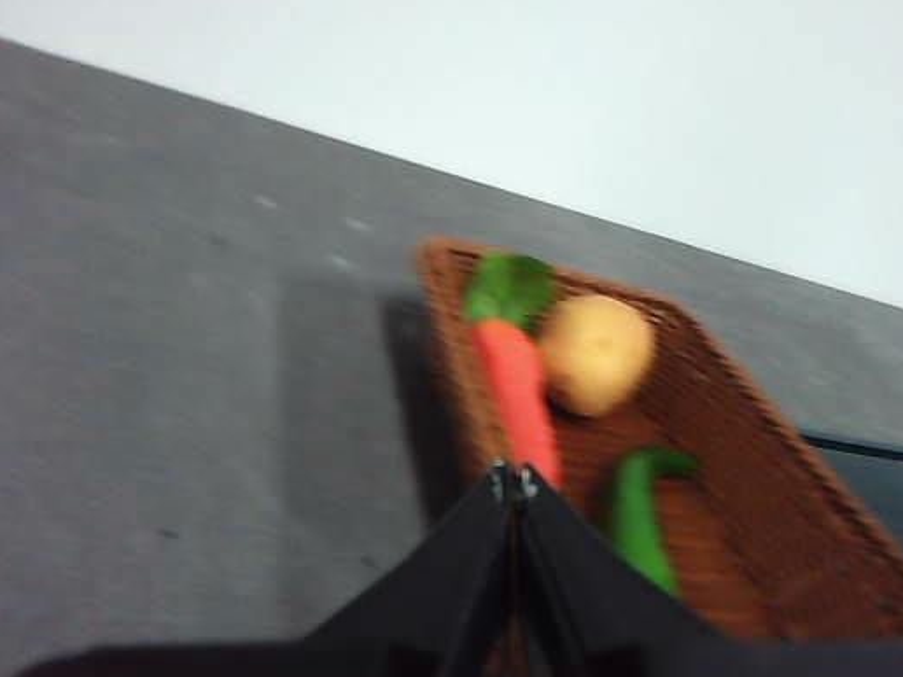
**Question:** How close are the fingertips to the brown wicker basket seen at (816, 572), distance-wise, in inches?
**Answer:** 10.9 inches

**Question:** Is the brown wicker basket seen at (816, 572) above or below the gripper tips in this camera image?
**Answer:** below

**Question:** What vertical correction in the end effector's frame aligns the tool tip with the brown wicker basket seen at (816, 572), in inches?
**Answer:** down by 6.2 inches

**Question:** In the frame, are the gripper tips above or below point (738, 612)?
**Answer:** above

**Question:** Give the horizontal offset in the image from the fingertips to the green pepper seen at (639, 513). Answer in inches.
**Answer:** right by 2.1 inches

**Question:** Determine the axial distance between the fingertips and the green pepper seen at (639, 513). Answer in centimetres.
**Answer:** 16.8 centimetres

